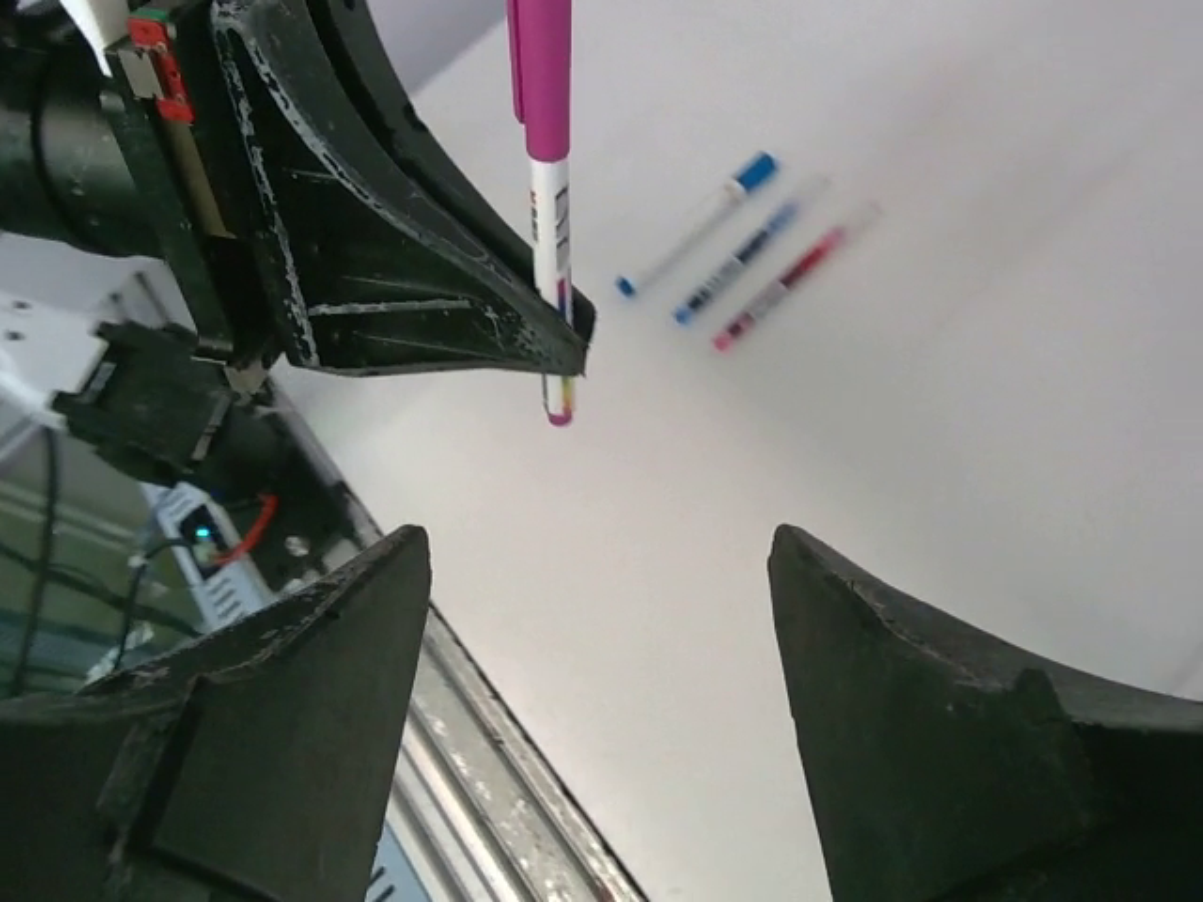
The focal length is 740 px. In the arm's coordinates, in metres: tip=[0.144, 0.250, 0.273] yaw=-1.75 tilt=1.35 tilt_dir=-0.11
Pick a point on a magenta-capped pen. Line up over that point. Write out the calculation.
Magenta-capped pen: at (544, 94)
Spot straight below the gripper: (754, 696)
Error right in the picture ≈ -0.003 m
Error up in the picture ≈ 0.096 m
Picture right, in the arm's axes = (cos(yaw), sin(yaw)) = (cos(-1.75), sin(-1.75)) = (-0.178, -0.984)
Picture up, in the arm's axes = (-sin(yaw), cos(yaw)) = (0.984, -0.178)
Move = error right × picture right + error up × picture up = -0.003 × (-0.178, -0.984) + 0.096 × (0.984, -0.178) = (0.095, -0.014) m
Goal = tip + move = (0.144, 0.250) + (0.095, -0.014) = (0.239, 0.236) m
Distance to move = √(0.095² + (-0.014)²) = 0.096 m
Lined up to begin with (within 0.02 m)? 0.096 ≥ 0.02, so no
